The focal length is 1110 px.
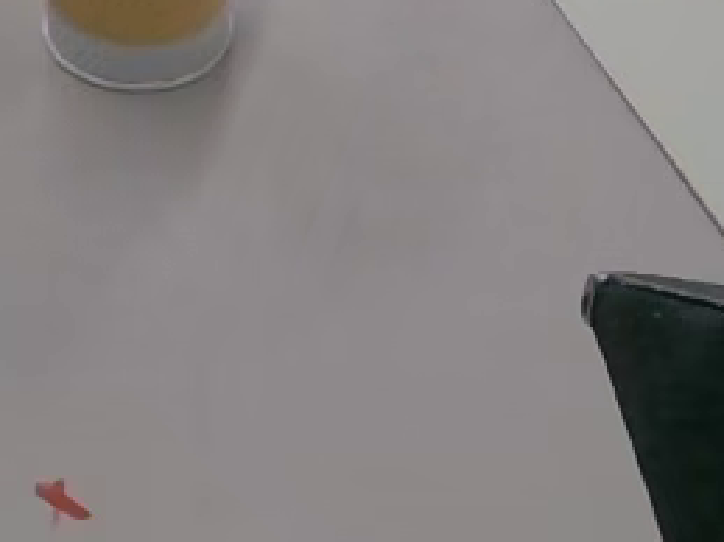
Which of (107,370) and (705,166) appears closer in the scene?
(107,370)

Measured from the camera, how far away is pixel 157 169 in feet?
1.140

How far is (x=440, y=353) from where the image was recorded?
319mm

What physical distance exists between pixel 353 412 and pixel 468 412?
0.031 meters

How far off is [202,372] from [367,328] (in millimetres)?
50

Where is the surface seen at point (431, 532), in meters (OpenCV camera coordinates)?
(0.017, 0.064, 0.283)

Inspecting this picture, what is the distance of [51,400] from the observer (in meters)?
0.288

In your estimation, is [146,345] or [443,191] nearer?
[146,345]

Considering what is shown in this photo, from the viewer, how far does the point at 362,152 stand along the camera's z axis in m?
0.366

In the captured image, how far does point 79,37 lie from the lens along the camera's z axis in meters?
0.356

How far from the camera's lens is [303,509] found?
0.281 metres

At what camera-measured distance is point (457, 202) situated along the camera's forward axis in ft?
1.175

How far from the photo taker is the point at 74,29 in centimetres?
35.5

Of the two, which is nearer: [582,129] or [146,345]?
[146,345]

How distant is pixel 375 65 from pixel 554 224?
3.42 inches

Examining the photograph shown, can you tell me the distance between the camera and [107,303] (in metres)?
0.311

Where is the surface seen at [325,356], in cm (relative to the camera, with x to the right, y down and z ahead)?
(-1.0, 2.3, 31.2)

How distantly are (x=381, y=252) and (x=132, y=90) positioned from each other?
10.2 cm

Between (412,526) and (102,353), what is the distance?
9.4 centimetres

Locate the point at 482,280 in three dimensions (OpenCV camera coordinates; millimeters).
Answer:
(35, 3, 339)

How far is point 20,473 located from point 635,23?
0.922 ft
